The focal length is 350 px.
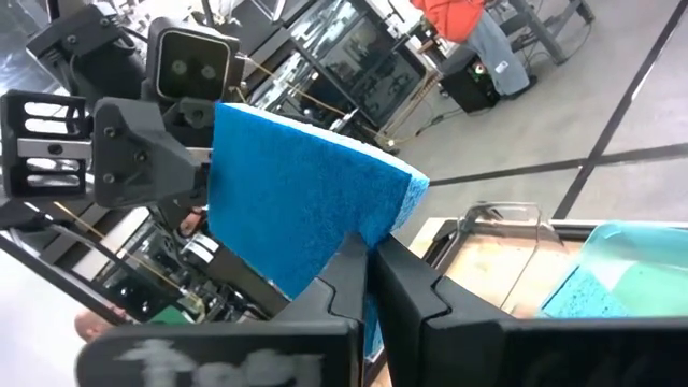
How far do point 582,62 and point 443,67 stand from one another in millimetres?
1293

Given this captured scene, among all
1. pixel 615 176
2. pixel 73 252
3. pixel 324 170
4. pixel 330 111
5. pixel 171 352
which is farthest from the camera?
pixel 330 111

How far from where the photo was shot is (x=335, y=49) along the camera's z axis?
16.106 feet

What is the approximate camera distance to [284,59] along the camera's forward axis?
4830 mm

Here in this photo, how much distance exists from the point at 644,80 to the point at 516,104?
1.05 m

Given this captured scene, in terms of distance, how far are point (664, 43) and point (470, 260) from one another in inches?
96.15

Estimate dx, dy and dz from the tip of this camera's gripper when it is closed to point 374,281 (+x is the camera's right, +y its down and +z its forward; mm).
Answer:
(-2, 6, -15)

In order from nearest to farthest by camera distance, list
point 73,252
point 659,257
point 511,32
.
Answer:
point 659,257, point 511,32, point 73,252

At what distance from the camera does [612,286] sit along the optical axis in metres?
0.44

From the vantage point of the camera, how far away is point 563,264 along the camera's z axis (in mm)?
515

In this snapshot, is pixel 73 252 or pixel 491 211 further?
pixel 73 252

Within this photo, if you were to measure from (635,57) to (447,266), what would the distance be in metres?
2.45

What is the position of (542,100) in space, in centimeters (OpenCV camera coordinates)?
(157.6, -70.7, 273.1)

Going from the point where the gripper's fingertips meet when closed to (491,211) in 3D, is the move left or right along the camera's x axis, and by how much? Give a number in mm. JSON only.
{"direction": "right", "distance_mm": 294}

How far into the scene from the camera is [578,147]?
2.02 m

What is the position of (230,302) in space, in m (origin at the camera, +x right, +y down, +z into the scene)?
(-0.505, 0.509, 1.577)

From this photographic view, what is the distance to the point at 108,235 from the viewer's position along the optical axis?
3.96 metres

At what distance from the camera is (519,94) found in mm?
3125

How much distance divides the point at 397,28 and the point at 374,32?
0.41m

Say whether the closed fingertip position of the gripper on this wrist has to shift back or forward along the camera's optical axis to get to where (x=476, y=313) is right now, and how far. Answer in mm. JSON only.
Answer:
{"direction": "back", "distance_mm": 50}

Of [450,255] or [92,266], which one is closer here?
[450,255]

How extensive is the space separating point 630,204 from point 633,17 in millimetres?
1943

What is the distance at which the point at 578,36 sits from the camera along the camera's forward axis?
303.2 centimetres

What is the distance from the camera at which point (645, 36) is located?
2302 mm

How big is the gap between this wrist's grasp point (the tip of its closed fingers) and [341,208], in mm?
17

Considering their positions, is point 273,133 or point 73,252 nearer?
point 273,133

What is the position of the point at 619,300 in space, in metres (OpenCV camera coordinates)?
(0.337, 0.134, 0.419)
